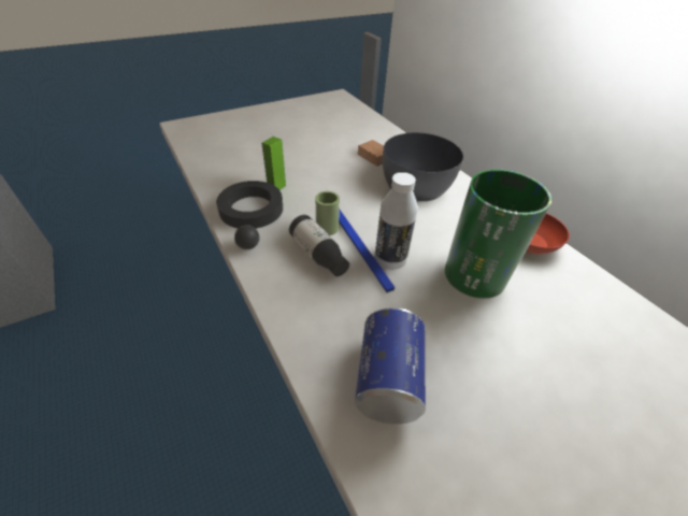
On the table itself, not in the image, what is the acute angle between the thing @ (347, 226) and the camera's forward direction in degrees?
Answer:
26
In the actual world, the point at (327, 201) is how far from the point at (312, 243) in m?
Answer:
0.099
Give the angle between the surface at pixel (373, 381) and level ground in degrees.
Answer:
34
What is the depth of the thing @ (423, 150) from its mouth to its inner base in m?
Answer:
0.074
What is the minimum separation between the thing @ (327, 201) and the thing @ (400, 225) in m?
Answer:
0.079
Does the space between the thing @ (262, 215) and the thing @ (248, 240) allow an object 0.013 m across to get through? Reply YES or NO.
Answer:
YES.
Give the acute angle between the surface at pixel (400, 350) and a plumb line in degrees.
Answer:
83
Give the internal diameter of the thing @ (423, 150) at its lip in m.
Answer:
0.149
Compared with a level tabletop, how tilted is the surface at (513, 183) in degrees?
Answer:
90
